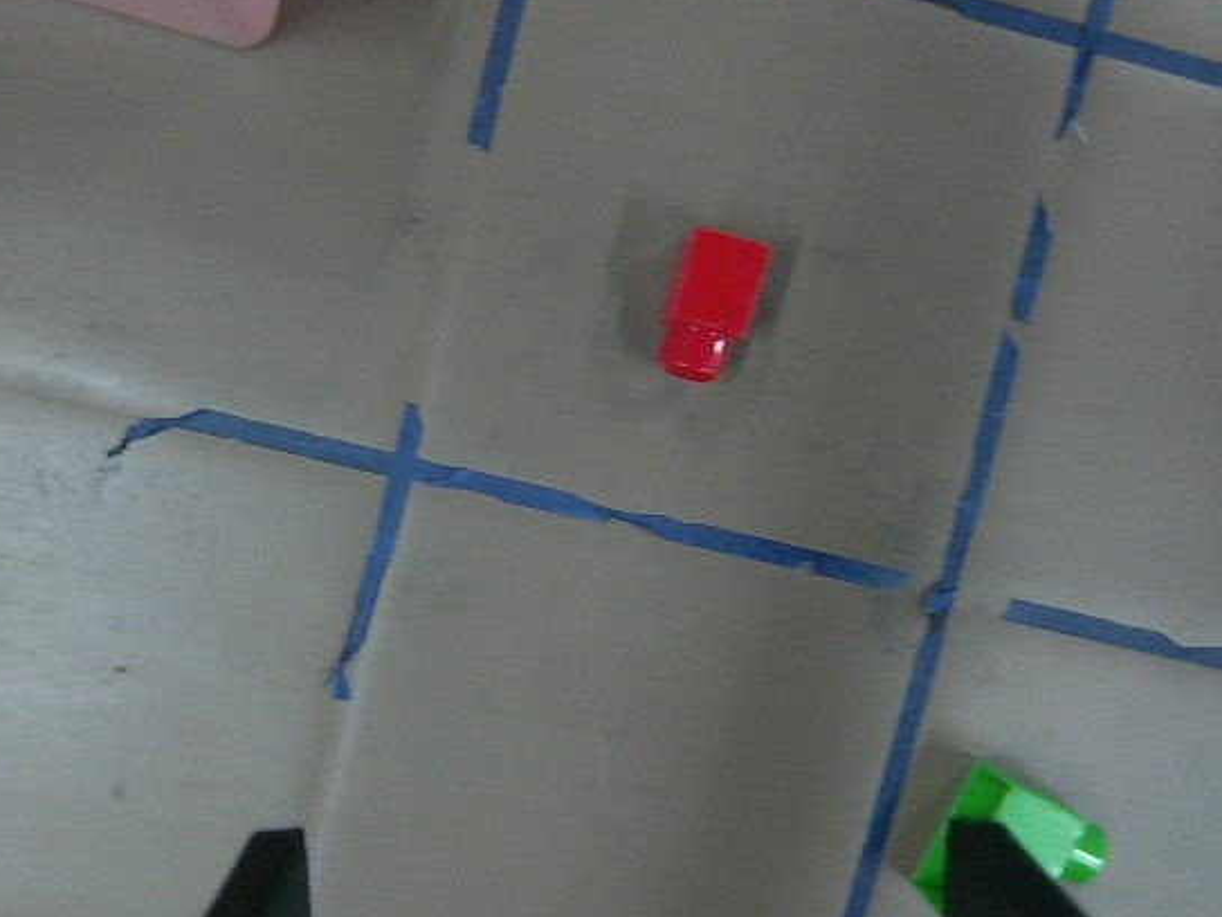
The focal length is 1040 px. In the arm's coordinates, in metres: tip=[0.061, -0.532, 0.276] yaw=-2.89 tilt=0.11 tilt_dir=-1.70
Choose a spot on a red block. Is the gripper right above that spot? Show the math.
Red block: at (726, 268)
Where the gripper would land: (547, 605)
Gap right in the image ≈ 0.071 m
Gap up in the image ≈ 0.135 m
Image right, in the arm's axes = (cos(yaw), sin(yaw)) = (cos(-2.89), sin(-2.89)) = (-0.969, -0.249)
Image up, in the arm's axes = (-sin(yaw), cos(yaw)) = (0.249, -0.969)
Move = gap right × image right + gap up × image up = 0.071 × (-0.969, -0.249) + 0.135 × (0.249, -0.969) = (-0.035, -0.148) m
Goal = tip + move = (0.061, -0.532) + (-0.035, -0.148) = (0.026, -0.680) m
Distance to move = √((-0.035)² + (-0.148)²) = 0.152 m
Lined up (within 0.02 m)? 0.152 ≥ 0.02, so no
